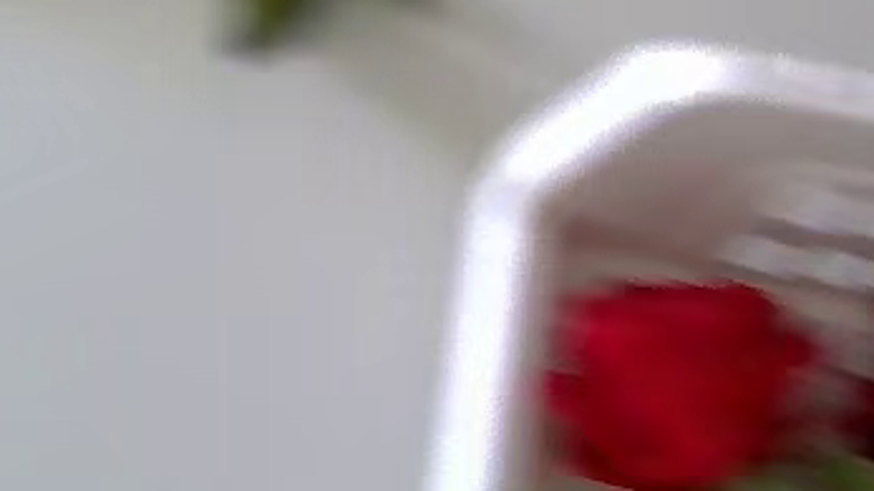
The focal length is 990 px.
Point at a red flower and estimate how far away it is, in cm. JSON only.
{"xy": [676, 391], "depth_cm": 28.9}
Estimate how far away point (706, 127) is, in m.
0.27
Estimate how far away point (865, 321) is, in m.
0.33
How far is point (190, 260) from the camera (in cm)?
34.7
